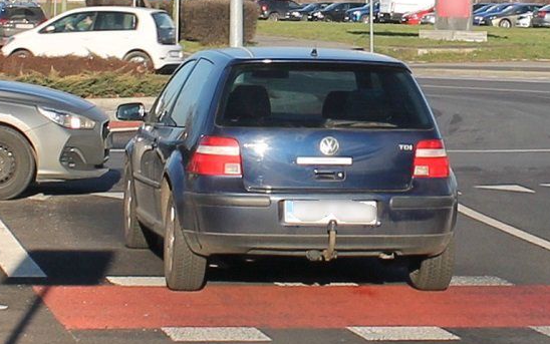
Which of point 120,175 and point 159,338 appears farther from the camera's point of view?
point 120,175

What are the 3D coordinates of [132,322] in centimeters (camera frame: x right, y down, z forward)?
(-81, 86, 739)

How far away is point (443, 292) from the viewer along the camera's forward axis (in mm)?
8443

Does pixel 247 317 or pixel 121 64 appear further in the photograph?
pixel 121 64

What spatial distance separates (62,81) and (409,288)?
12.4 meters

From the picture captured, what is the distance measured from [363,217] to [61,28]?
20138 mm

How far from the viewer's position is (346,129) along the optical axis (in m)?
7.75

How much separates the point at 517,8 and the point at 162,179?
66744mm

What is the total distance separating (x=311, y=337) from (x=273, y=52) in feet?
6.70

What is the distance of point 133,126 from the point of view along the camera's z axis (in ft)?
62.3

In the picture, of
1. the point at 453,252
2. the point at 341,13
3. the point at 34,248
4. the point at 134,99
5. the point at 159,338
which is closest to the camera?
the point at 159,338

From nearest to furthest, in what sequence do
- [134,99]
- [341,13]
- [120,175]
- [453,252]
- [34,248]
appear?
1. [453,252]
2. [34,248]
3. [120,175]
4. [134,99]
5. [341,13]

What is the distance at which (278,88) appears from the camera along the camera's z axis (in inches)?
315

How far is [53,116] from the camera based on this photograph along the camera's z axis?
1200 cm

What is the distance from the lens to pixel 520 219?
1178 cm

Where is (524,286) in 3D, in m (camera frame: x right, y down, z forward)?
(1.69, 0.78, 8.73)

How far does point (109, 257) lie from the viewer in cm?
955

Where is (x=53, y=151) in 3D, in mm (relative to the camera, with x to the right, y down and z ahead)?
(-2039, -186, 11940)

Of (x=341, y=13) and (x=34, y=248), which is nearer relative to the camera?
(x=34, y=248)

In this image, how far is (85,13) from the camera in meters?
26.8

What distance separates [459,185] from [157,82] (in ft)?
28.3

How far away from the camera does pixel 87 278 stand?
8.75m

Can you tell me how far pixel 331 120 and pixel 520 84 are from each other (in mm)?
23413
